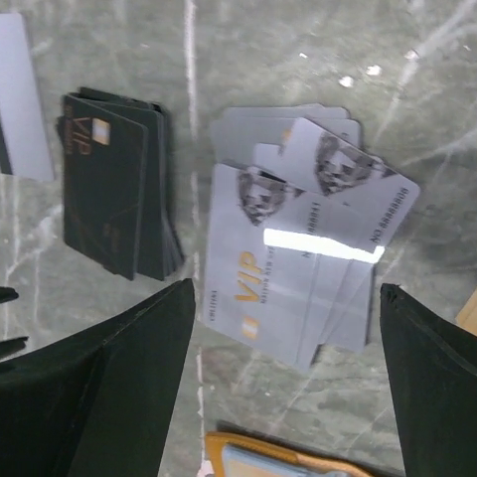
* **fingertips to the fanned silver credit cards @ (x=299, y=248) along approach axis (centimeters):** 3.2
